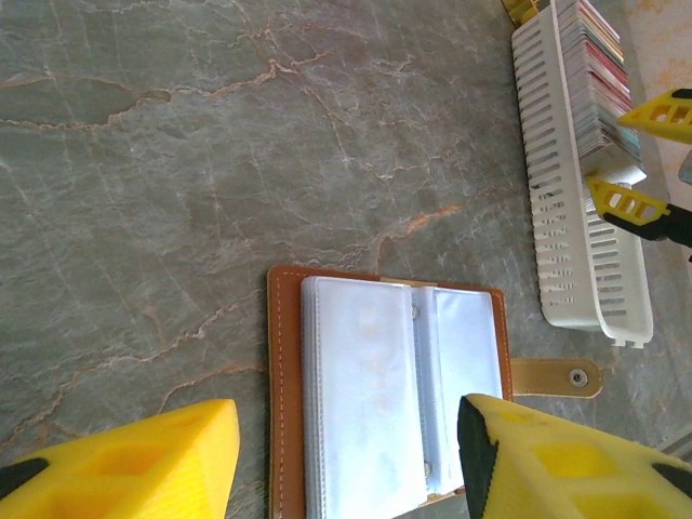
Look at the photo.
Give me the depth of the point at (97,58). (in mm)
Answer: 142mm from the camera.
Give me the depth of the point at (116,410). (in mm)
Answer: 126mm from the camera.
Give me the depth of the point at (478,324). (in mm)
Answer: 235mm from the camera.
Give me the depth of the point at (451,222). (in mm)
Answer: 252mm from the camera.
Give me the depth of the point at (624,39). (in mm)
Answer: 628mm from the camera.
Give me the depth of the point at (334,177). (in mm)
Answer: 200mm from the camera.
